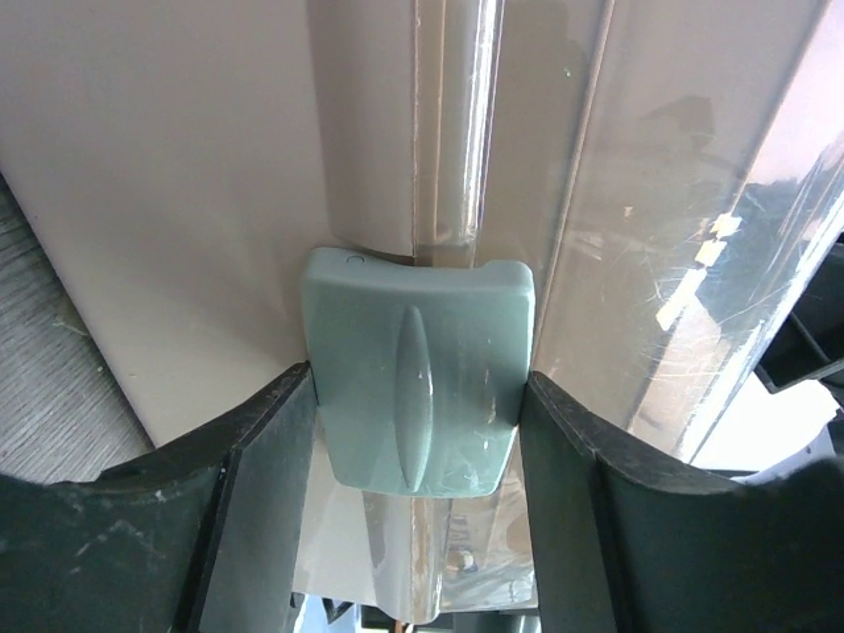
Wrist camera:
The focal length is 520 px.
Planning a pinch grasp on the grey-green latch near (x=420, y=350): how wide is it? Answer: 5.3 cm.
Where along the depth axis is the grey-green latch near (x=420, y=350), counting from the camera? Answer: 12.2 cm.
